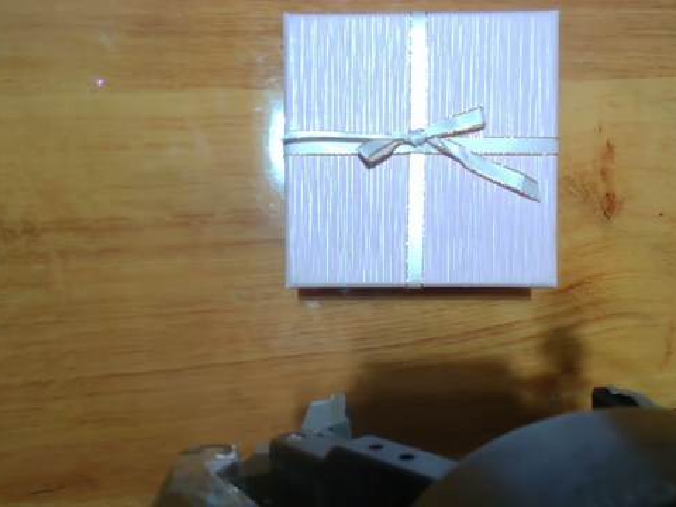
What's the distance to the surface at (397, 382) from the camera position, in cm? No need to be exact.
43

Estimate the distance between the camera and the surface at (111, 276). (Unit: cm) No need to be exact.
43

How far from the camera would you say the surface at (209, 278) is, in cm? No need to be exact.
43

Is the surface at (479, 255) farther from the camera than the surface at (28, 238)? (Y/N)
N

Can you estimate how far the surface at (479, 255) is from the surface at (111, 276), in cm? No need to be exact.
24

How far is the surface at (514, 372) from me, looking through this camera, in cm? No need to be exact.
42

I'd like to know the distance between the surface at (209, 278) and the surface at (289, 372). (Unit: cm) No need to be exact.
8

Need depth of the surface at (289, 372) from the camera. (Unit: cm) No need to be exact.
43

